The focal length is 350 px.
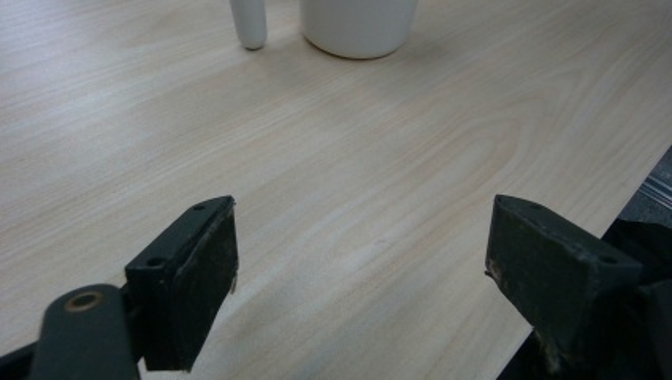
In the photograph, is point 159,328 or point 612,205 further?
point 612,205

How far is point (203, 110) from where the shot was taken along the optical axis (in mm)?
172

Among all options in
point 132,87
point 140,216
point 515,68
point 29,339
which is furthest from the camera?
point 515,68

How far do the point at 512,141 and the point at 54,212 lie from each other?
0.680ft

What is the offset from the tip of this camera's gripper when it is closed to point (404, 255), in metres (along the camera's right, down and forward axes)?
(0.017, 0.018, 0.020)

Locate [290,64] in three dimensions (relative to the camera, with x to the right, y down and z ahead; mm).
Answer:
(-26, -73, 200)

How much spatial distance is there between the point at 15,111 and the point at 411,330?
20.2cm

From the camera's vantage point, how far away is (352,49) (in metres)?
0.199

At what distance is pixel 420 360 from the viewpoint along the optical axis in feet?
0.367

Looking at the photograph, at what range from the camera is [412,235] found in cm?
13.9

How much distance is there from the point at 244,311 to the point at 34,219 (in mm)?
90

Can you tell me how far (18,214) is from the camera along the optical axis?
131mm

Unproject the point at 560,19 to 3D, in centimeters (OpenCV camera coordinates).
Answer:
(17.0, -13.0, 25.9)

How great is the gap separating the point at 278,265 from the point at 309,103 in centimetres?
9.1

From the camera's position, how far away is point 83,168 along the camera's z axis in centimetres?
14.6

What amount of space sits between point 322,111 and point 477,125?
0.082 metres

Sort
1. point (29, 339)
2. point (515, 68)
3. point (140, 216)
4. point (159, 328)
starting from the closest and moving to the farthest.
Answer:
point (159, 328)
point (29, 339)
point (140, 216)
point (515, 68)

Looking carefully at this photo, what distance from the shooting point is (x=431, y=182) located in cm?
15.6

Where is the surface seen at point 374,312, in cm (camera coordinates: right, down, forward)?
(1.3, 4.3, 12.0)

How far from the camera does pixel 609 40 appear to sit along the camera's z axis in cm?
24.7

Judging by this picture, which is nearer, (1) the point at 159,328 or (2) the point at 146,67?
(1) the point at 159,328

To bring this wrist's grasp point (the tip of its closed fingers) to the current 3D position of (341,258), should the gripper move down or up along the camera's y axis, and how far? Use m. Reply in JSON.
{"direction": "down", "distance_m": 0.019}

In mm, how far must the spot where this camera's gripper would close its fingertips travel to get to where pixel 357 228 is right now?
27

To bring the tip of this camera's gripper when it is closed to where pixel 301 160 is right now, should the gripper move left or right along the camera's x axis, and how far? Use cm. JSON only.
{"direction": "left", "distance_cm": 2.5}

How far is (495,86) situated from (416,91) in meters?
0.050

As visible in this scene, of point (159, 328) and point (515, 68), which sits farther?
point (515, 68)

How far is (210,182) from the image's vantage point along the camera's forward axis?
146 mm
